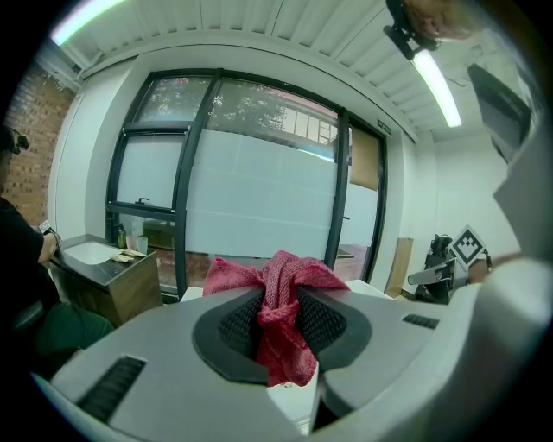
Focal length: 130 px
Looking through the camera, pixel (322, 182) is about 5 feet away.
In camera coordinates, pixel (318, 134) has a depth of 4 feet.
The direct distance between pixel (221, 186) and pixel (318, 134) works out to 4 feet.
